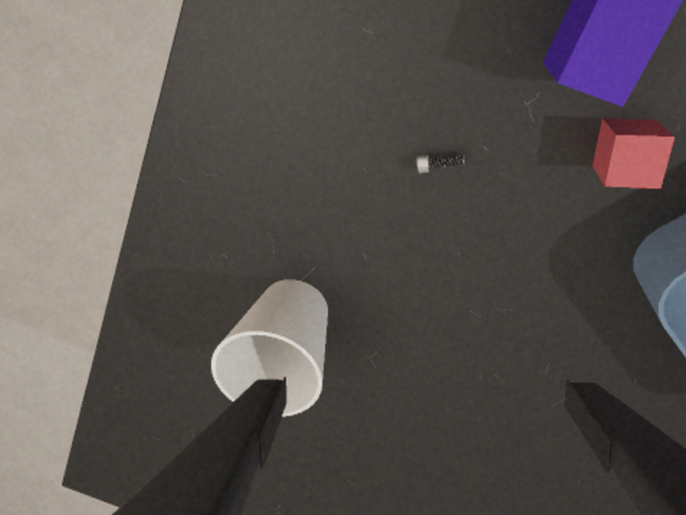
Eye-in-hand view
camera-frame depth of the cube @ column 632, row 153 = 319 mm
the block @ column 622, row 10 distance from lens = 263 mm
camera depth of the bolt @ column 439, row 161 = 372 mm
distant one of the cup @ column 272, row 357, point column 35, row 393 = point column 35, row 393
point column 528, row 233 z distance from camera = 397 mm
